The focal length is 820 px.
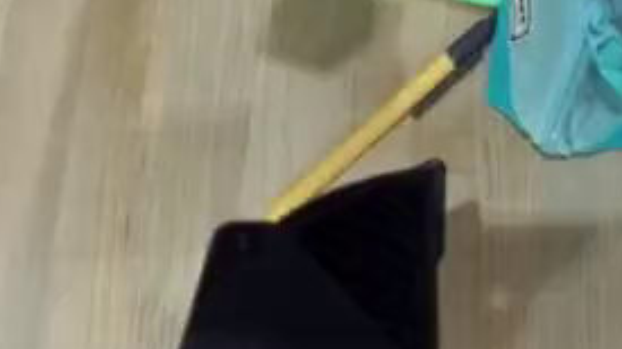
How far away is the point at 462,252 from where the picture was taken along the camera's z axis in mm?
367

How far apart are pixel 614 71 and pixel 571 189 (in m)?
0.08

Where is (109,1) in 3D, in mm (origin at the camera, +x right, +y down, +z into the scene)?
(-100, -88, 438)

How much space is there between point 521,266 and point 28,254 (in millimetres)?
238

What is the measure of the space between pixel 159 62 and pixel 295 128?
0.08m

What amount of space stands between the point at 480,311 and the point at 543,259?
3.6 cm

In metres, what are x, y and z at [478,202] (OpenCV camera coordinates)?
(0.076, 0.013, 0.368)

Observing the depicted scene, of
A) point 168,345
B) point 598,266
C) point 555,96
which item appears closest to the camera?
point 555,96

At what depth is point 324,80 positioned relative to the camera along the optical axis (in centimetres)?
39.8

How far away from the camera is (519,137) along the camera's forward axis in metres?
0.37

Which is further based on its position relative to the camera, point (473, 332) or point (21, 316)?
point (21, 316)

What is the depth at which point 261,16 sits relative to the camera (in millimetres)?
413

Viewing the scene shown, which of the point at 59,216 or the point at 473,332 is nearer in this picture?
the point at 473,332

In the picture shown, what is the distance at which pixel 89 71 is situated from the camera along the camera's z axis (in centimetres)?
43.5

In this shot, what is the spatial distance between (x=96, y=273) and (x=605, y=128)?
0.25 meters

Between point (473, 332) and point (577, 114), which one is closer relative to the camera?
point (577, 114)

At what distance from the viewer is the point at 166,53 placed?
16.71 inches

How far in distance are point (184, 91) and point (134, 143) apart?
1.37 inches

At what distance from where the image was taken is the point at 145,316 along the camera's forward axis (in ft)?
1.33

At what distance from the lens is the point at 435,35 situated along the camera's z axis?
386 mm

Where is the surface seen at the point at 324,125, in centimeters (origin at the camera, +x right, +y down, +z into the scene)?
(0.7, -2.3, 39.5)

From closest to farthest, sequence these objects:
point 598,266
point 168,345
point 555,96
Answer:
point 555,96
point 598,266
point 168,345

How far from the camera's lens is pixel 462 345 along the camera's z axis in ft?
1.18
